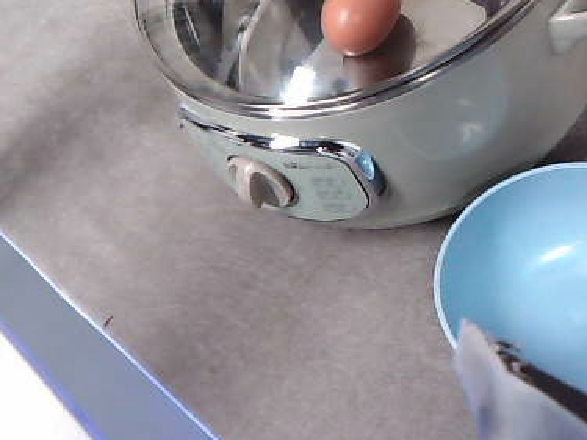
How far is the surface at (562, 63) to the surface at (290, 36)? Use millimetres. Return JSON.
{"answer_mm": 186}
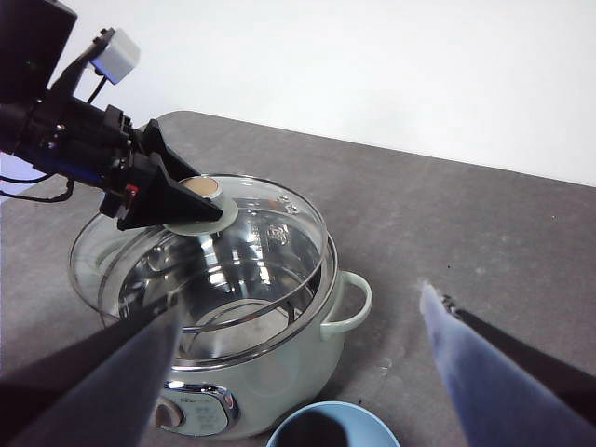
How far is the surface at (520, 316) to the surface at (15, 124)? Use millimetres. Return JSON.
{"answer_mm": 540}
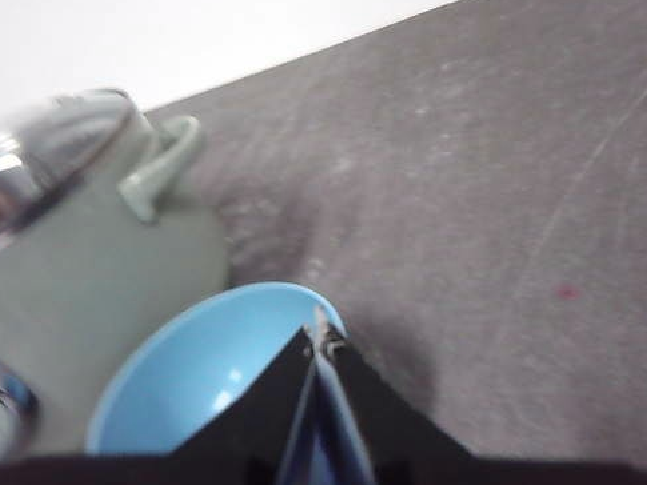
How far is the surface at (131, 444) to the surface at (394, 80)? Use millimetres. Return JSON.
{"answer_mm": 440}
